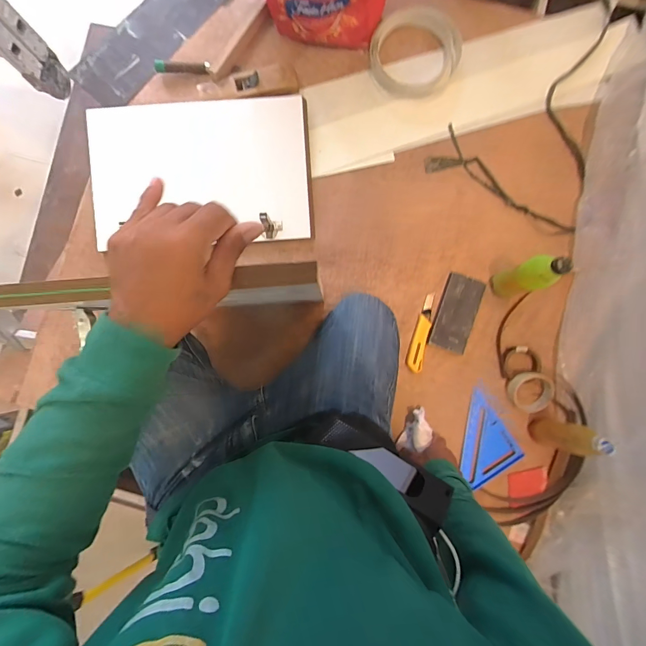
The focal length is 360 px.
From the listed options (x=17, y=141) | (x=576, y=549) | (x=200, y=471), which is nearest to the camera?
(x=200, y=471)

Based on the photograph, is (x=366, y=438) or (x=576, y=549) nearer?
(x=366, y=438)

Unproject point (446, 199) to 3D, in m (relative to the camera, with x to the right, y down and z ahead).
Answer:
(0.290, -0.290, 0.836)

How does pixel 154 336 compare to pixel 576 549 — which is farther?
pixel 576 549

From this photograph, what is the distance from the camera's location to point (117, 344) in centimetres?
27.2

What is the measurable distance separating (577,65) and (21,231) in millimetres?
1666

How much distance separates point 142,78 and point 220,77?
0.686 feet

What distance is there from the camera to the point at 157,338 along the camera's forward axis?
28.6 centimetres

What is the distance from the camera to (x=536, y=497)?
2.439 feet

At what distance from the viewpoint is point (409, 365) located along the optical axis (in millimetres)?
808

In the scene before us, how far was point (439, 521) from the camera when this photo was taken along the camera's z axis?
1.428ft

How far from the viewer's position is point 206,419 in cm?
52.5

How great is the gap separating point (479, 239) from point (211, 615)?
0.827m

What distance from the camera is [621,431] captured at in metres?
0.677

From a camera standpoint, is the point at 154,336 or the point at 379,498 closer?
the point at 154,336

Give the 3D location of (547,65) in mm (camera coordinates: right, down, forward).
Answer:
(515, -590, 817)

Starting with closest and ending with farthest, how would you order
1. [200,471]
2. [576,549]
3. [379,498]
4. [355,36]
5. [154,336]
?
[154,336]
[379,498]
[200,471]
[576,549]
[355,36]

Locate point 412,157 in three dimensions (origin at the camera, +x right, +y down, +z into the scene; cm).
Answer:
(21.1, -39.2, 84.5)

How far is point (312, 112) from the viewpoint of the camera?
0.830m

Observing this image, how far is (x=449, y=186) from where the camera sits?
83.7 cm

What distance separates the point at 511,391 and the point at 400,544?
538 millimetres

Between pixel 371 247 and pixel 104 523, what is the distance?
111.5 cm

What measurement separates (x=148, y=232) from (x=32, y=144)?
4.724ft
